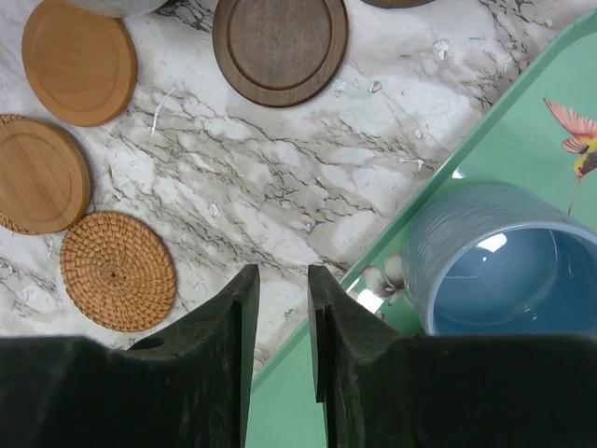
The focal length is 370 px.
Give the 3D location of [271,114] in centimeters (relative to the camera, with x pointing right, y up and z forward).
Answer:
(-2.0, 7.7, 25.5)

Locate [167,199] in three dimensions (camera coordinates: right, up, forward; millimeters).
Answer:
(-103, 21, 285)

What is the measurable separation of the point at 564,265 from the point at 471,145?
0.096 m

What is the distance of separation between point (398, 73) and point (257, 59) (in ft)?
0.302

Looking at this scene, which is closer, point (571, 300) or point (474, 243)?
point (474, 243)

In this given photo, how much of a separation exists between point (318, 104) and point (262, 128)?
4.3 centimetres

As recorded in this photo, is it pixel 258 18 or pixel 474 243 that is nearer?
pixel 474 243

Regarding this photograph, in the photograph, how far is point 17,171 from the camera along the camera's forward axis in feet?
0.948

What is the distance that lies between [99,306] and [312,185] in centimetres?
21.6

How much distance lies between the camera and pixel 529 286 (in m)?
0.241

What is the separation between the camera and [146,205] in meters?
0.290

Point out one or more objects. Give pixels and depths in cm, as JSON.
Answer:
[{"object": "green tray", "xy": [504, 140], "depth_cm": 22.9}, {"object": "blue cup", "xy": [504, 271], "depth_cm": 24.4}]

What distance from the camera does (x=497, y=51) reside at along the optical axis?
0.726ft

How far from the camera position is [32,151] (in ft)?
0.923

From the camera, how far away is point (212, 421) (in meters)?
0.067

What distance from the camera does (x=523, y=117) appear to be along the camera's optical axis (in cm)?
22.4

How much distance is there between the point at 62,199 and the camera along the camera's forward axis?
28.7cm
